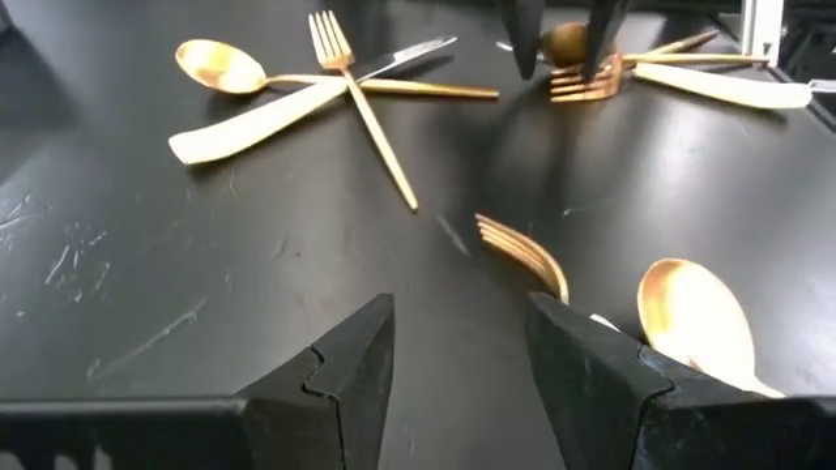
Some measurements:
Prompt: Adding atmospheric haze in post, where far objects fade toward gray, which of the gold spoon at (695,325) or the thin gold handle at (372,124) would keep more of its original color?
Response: The gold spoon.

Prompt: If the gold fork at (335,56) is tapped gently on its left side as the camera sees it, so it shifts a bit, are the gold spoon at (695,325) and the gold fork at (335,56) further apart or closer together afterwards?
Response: Closer together.

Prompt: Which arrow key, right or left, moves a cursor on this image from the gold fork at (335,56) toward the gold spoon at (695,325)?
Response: Right.

